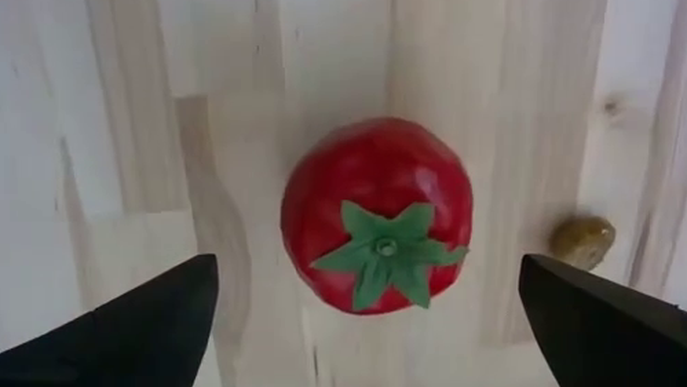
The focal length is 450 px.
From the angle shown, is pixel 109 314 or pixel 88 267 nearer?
pixel 109 314

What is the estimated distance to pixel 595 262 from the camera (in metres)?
0.207

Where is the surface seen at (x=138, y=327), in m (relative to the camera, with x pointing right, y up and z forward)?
(-0.032, -0.021, 0.070)

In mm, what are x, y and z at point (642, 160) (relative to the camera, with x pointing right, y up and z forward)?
(139, 15, 209)

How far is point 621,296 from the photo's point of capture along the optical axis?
8.3 centimetres

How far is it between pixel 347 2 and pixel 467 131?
0.073 m

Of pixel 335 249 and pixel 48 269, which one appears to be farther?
pixel 48 269

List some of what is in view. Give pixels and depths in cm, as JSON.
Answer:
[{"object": "red tomato", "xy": [379, 233], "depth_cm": 13.7}]

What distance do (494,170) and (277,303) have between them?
0.389ft

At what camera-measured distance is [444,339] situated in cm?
23.0

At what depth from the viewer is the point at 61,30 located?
0.166m

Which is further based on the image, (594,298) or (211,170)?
(211,170)

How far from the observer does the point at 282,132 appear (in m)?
0.187

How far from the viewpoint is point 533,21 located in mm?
183

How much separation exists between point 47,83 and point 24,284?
0.092 m

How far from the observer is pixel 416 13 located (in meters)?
0.178

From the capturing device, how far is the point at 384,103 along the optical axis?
0.188 m

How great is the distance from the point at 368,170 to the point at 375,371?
0.136m
